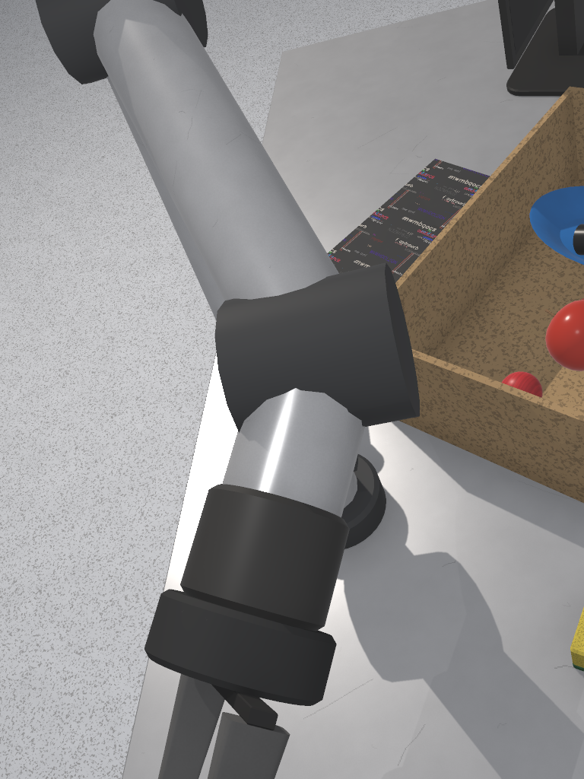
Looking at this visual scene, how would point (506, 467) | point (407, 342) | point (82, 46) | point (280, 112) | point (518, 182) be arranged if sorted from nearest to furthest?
point (407, 342) → point (82, 46) → point (506, 467) → point (518, 182) → point (280, 112)

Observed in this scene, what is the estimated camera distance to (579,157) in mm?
973

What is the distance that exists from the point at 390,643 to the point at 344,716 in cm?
7.0

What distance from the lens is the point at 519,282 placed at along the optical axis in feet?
3.005

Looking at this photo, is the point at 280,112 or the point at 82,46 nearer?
the point at 82,46

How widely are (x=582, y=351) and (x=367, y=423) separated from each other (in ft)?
1.410

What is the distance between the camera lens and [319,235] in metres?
1.084

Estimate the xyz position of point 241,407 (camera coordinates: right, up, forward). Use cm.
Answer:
(-2.2, -0.8, 36.7)

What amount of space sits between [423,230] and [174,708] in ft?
2.307

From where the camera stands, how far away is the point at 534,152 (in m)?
0.897

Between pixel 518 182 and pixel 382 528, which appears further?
pixel 518 182

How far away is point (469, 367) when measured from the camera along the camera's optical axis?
86.0cm

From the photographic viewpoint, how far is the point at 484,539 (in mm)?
734

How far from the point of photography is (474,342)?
880 millimetres

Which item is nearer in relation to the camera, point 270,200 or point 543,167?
point 270,200

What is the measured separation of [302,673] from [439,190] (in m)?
0.797

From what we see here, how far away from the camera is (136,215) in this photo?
256.1 cm

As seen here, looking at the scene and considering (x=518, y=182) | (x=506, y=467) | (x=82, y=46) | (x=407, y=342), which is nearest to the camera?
(x=407, y=342)

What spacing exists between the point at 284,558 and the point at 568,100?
75.4 centimetres

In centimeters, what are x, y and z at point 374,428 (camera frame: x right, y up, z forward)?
(8.3, -4.0, 85.1)

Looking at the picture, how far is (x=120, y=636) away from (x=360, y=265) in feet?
3.178

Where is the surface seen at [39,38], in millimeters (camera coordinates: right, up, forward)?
(-1132, 1576, 3777)

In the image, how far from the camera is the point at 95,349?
219.9 centimetres
